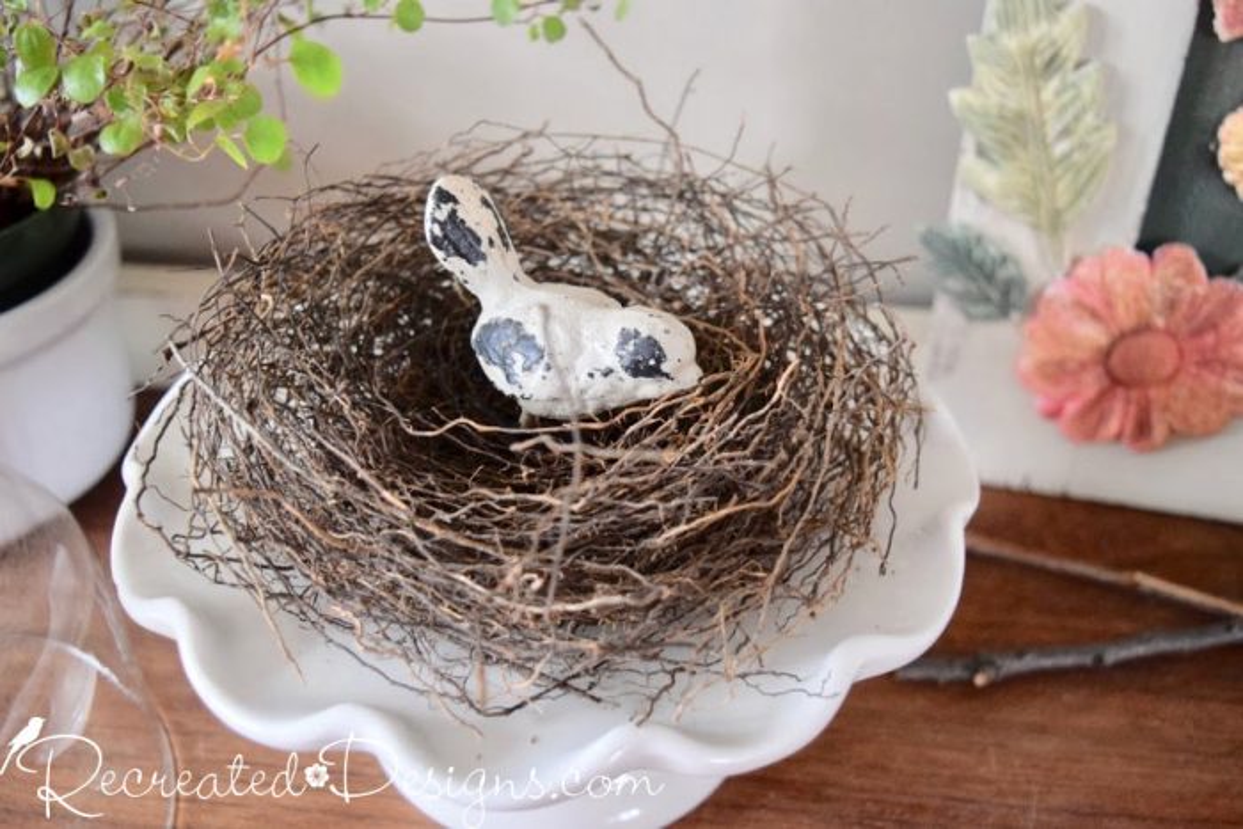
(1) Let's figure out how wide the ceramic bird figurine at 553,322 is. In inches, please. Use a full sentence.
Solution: Measured across, the ceramic bird figurine at 553,322 comes to 1.3 inches.
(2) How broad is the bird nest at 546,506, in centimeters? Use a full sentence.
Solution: From the image, the width of the bird nest at 546,506 is estimated at 20.8 centimeters.
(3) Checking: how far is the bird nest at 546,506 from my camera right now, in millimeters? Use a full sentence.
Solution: The estimated depth of the bird nest at 546,506 from the camera is 486 millimeters.
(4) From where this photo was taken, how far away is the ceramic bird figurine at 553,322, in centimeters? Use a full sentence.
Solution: The ceramic bird figurine at 553,322 appears at a camera distance of 49.9 centimeters.
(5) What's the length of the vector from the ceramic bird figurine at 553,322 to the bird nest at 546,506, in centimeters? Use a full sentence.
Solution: The direct distance between the ceramic bird figurine at 553,322 and the bird nest at 546,506 works out to 5.0 centimeters.
